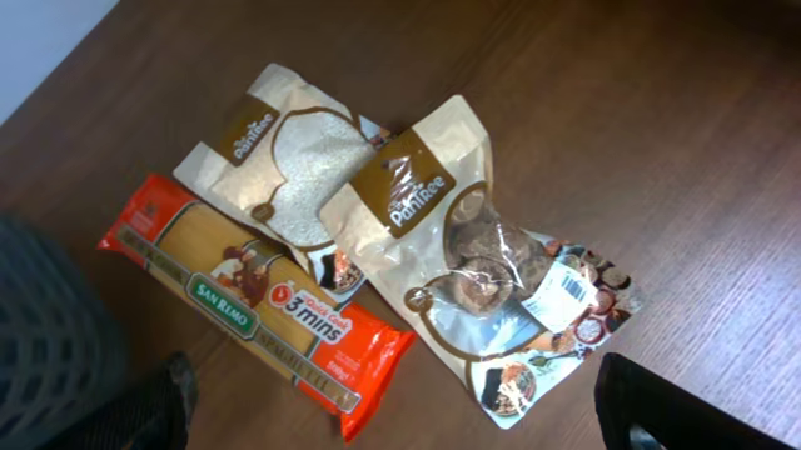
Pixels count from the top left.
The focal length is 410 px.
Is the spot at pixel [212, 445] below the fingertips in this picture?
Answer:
Yes.
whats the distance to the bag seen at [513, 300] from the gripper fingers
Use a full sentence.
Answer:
The gap between the jaw tips and the bag seen at [513, 300] is about 24.3 cm.
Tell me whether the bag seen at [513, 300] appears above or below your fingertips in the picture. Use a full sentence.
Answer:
In the picture, the bag seen at [513, 300] is above the fingertips.
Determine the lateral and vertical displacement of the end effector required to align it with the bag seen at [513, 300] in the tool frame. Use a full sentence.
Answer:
To line the gripper up with the bag seen at [513, 300] in its own frame, it should move 9.0 cm right and 11.6 cm down.
